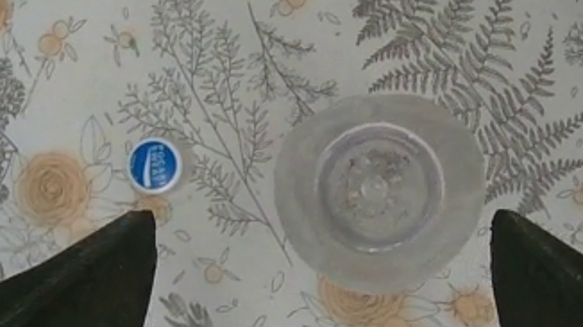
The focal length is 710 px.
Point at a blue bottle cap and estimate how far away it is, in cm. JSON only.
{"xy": [154, 161], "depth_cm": 36.8}
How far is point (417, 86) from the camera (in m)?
0.361
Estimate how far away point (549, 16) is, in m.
0.356
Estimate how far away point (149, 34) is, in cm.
37.3
